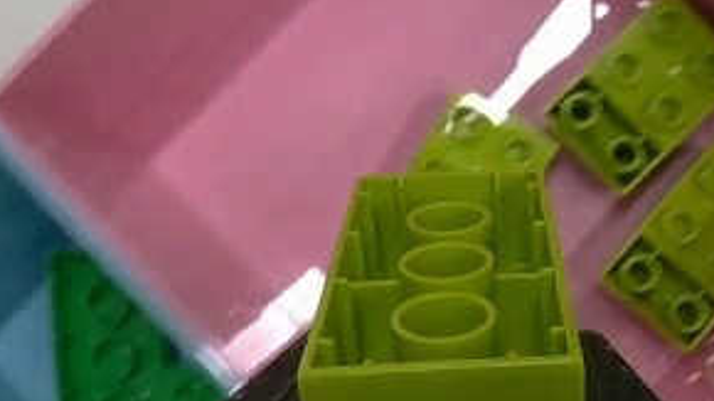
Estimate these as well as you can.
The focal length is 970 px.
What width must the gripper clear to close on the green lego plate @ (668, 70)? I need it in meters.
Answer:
roughly 0.031 metres
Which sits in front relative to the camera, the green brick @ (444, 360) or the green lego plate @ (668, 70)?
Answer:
the green brick
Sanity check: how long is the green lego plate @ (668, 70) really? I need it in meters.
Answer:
roughly 0.048 metres
